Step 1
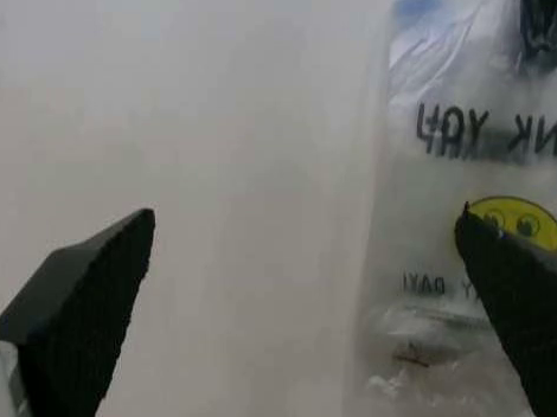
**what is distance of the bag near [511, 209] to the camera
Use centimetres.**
44.2 cm

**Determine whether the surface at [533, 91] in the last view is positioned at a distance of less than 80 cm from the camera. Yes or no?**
yes

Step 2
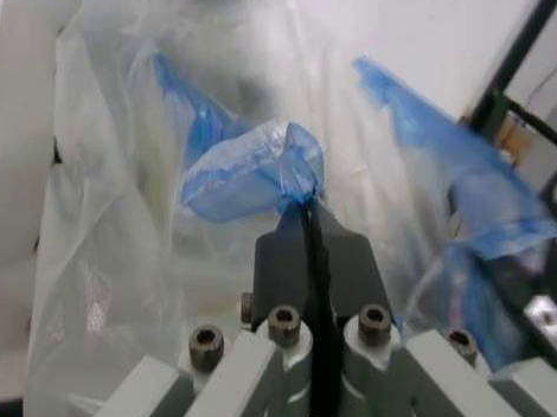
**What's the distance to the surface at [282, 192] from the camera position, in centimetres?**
13.9 cm

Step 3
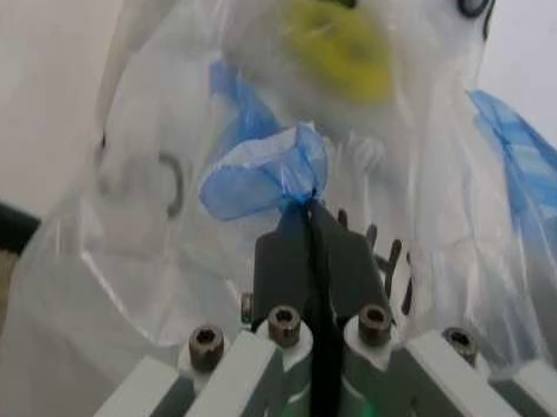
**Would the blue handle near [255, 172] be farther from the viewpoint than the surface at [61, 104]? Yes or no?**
no

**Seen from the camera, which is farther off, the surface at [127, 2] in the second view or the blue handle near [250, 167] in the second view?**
the surface at [127, 2] in the second view

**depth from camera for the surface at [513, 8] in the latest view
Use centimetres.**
38.7 cm

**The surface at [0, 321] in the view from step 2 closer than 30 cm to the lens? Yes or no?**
no

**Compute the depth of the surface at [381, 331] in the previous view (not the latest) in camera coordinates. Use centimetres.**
8.4 cm

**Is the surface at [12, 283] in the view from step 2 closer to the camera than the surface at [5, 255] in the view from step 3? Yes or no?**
yes

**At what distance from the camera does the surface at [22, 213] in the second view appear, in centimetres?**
32.5 cm

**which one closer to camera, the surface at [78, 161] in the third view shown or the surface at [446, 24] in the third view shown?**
the surface at [446, 24] in the third view shown

